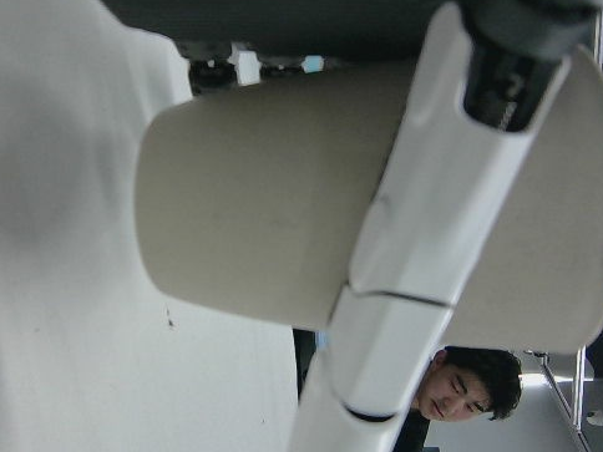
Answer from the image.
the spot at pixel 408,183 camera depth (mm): 84
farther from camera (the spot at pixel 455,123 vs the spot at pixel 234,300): spot at pixel 234,300
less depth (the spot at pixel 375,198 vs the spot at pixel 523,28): spot at pixel 523,28
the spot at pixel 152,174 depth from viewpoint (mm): 124
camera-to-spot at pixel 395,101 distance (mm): 109
